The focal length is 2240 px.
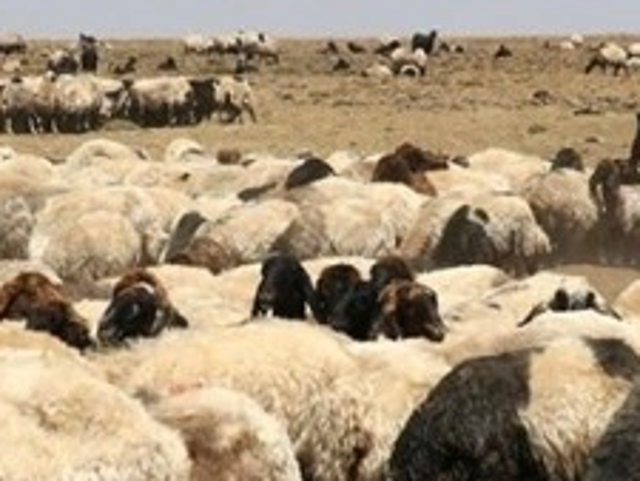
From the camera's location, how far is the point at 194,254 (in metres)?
22.5

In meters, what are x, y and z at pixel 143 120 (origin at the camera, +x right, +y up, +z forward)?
(-4.03, 2.73, 51.16)

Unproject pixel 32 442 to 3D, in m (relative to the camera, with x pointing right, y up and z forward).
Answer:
(-1.19, -0.84, 9.24)

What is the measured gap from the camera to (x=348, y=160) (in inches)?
1200

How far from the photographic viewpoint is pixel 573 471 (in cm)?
1207

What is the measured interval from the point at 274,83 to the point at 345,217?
44.2 m

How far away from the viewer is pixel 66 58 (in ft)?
247

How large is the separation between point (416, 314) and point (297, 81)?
180 feet

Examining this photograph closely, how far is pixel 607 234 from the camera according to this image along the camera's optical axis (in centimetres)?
2570

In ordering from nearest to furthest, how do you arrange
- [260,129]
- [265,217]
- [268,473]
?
[268,473] < [265,217] < [260,129]

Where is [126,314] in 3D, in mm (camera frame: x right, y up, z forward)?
(-1194, -457, 13803)

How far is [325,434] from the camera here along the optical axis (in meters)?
11.7

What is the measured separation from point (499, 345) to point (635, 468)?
2018 mm

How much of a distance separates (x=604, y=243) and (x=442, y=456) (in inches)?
555

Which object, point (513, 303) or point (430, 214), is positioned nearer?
point (513, 303)

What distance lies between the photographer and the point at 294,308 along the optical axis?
1519 cm

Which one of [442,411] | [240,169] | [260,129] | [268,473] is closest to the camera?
[268,473]

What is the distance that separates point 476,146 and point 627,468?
3152 cm

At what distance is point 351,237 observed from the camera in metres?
22.9

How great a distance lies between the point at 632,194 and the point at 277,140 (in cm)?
1953

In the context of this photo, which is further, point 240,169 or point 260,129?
point 260,129

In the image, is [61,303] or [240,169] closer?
[61,303]

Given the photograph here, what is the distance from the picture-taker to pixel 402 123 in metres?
47.8
